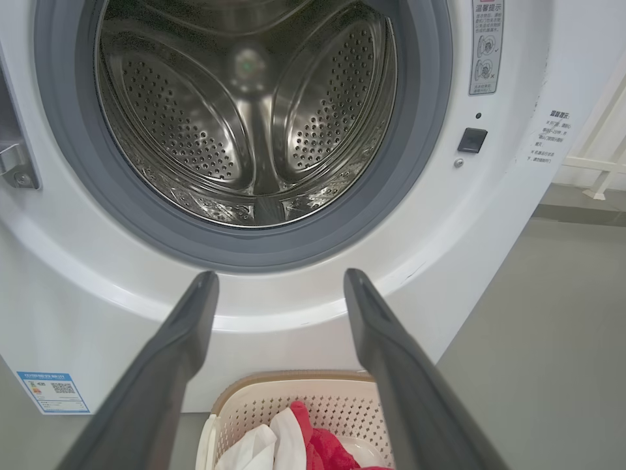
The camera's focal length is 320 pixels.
> how far is the point at (410, 237) from the point at (605, 230) in real life
Reply in plain English.
Estimated: 61.1 inches.
> I'd like to know the distance between the point at (300, 452) and the point at (381, 262). Reply in plain English.
My estimate is 9.2 inches.
> Camera-to-point at (19, 237) range? Reply in plain English.
The depth is 9.9 inches.
> If you measured straight from the point at (398, 121) to the point at (470, 342) with a ruler, what would you get? Reply in plain English.
25.4 inches
> How far off is the point at (410, 237) from whoever took this picture? Reply in plain English.
It's roughly 14.5 inches from the lens.
> whats closer to the camera the point at (470, 342) or the point at (398, 121)
Reply in plain English.
The closer one is the point at (398, 121).
> Depth ordering question: the point at (381, 262) in front of the point at (605, 230) relative to the camera? True or false?
true
> the depth at the point at (300, 452)? Reply in plain English.
I'd say 13.3 inches.
